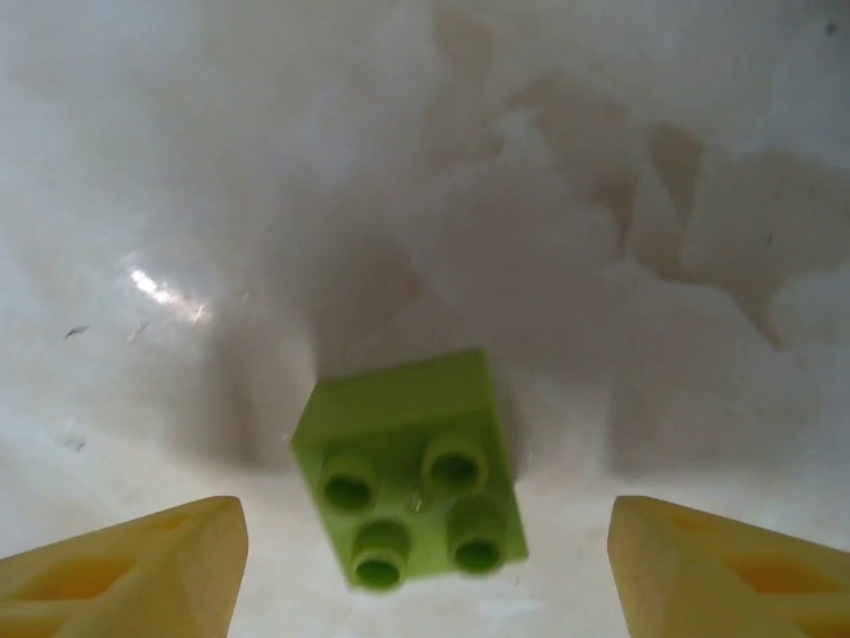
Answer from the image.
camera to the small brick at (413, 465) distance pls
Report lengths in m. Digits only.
0.079
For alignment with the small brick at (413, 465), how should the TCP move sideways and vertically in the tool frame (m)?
left: 0.002, up: 0.019
